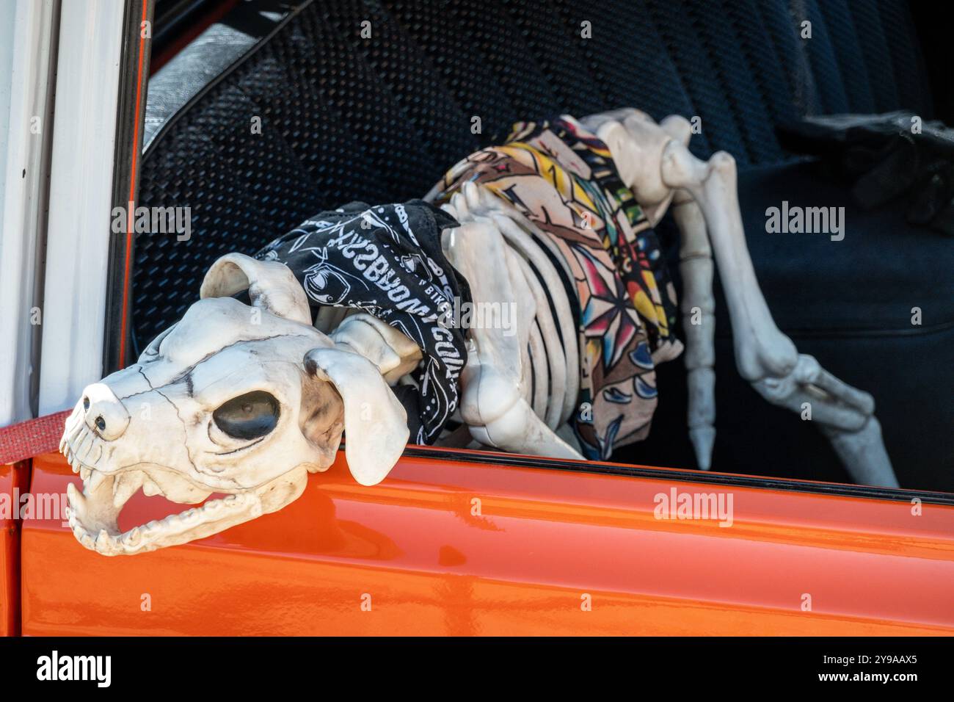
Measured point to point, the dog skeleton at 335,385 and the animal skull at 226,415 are 6.7 cm apart.
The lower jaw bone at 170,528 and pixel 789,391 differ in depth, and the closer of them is the lower jaw bone at 170,528.
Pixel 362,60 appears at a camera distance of 145.3 cm.
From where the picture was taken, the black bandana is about 101.9 cm away.
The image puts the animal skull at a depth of 89.1 cm.
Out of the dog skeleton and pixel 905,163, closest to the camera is the dog skeleton.
